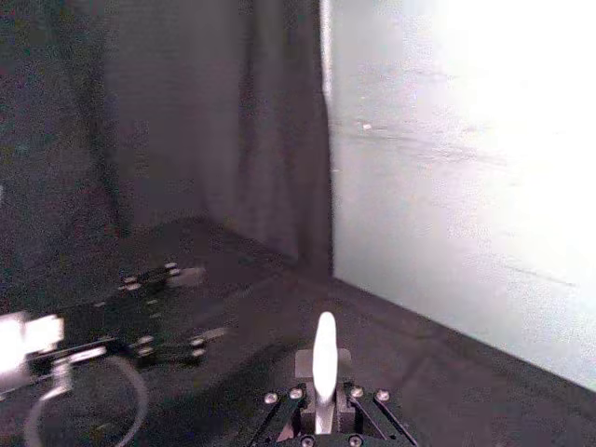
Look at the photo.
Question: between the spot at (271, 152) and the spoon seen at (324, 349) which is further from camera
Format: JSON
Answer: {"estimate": "spot at (271, 152)"}

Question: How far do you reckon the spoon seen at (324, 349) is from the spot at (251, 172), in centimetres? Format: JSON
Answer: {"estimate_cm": 72.4}

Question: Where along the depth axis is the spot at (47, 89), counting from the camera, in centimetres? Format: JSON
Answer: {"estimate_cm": 58.3}

